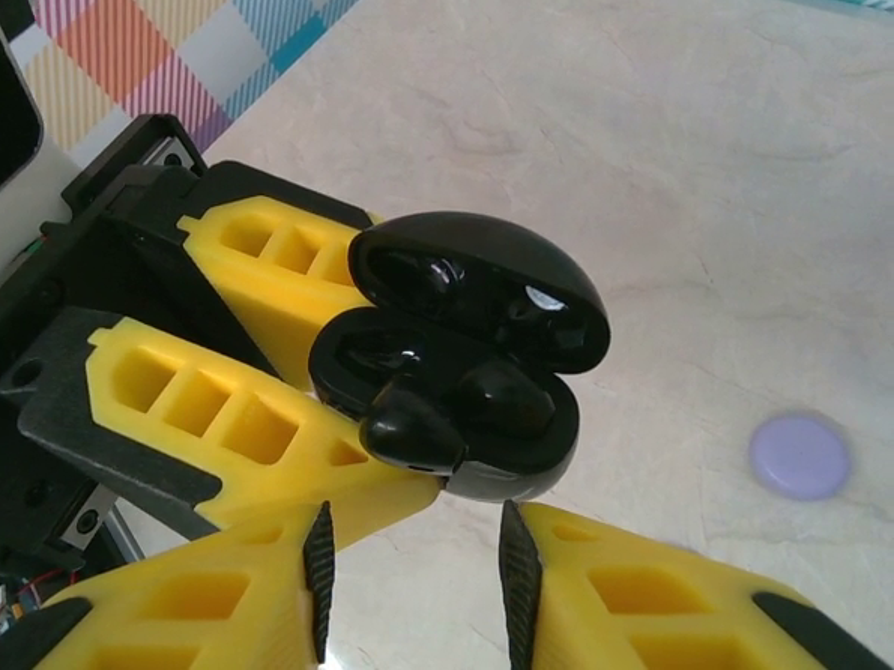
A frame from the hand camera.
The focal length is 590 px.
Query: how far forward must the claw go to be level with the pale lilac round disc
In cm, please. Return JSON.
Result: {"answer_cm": 20.3}
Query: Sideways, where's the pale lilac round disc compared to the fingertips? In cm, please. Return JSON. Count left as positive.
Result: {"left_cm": -22.8}
